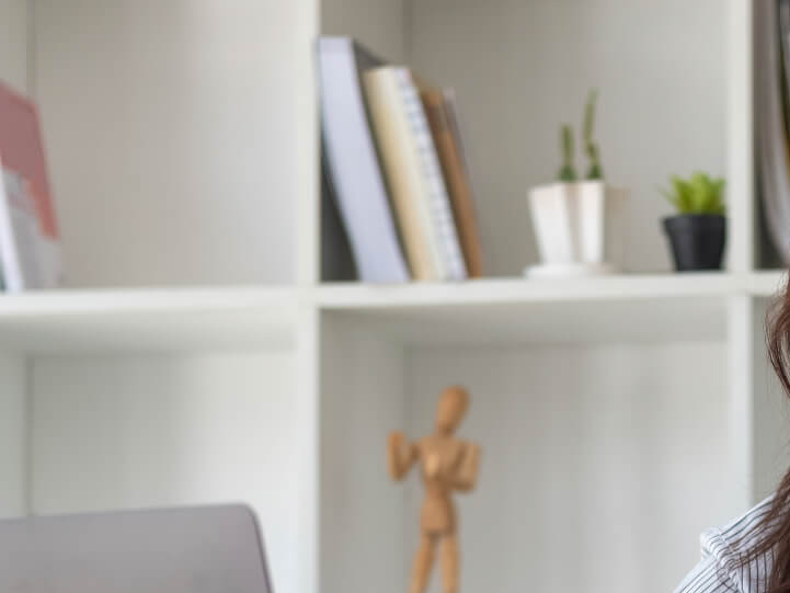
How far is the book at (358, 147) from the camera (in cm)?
233.2
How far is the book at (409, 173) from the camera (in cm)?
234.2
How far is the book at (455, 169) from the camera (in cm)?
237.1
